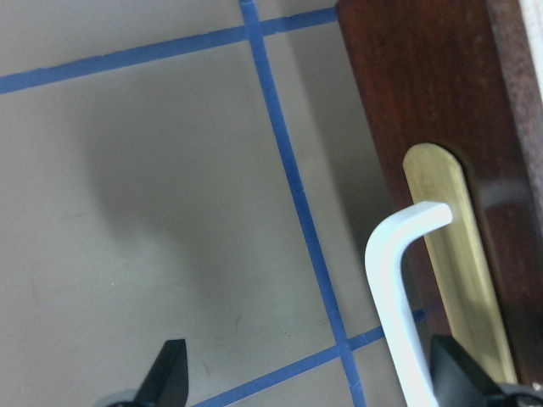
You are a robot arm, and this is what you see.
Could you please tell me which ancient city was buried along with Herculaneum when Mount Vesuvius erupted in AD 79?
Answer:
Pompeii
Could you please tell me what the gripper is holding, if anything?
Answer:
It does not appear to be holding anything, though one finger is close to the white handle.
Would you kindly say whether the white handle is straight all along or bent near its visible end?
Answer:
Bent near its end.
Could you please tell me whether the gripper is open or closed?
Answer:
It is open.
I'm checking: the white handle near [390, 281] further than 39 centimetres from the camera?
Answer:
No.
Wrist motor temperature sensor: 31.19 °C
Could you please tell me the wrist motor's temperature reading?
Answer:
31.19 °C
